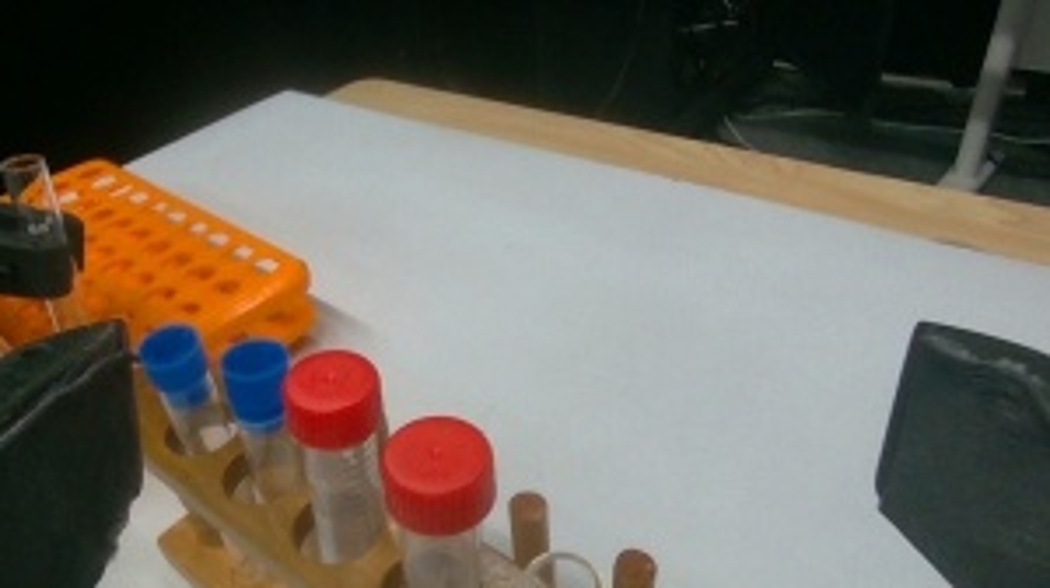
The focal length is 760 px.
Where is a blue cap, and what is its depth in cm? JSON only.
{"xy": [257, 358], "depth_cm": 18.0}
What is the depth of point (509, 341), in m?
0.372
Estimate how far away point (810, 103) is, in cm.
197.3
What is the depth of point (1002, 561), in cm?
7.0
